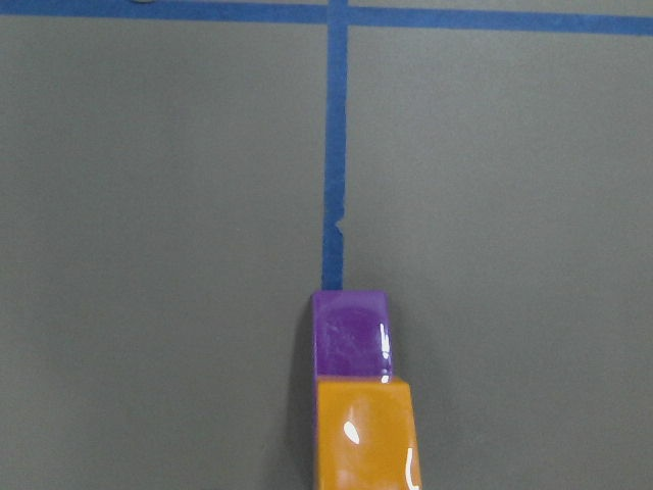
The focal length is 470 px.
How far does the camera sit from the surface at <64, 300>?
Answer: approx. 21.2 cm
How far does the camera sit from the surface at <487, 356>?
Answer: approx. 21.5 cm
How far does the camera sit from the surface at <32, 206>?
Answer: approx. 21.6 cm
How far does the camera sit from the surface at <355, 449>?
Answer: approx. 15.0 cm
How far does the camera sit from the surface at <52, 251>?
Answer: approx. 21.4 cm
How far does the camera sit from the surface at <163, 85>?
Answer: approx. 22.4 cm
